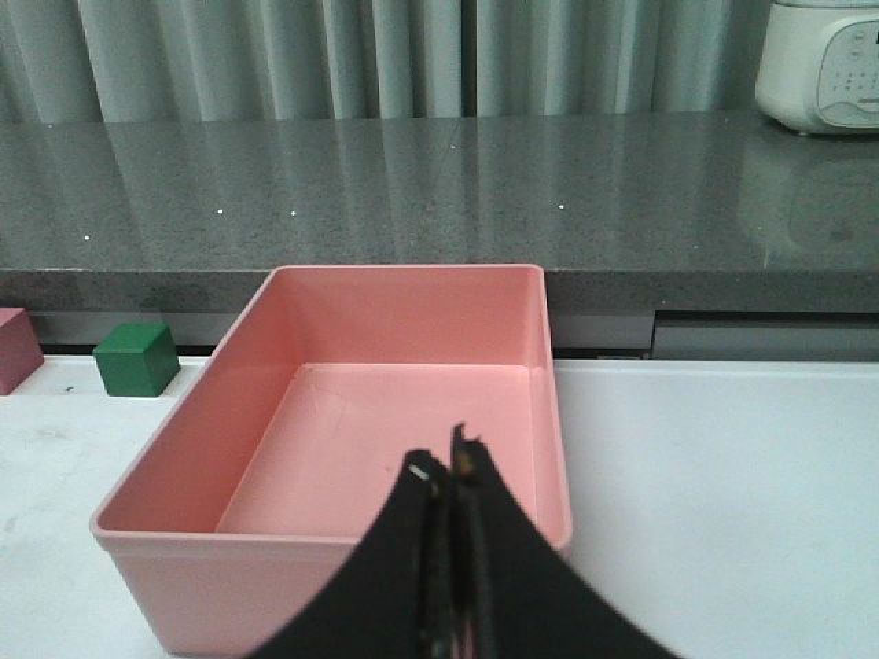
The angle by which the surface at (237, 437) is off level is 87 degrees.
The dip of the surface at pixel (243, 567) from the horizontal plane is 86 degrees.
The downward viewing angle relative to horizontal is 31 degrees.
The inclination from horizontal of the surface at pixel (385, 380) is 0 degrees.
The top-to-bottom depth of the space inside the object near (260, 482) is 9.9 centimeters.
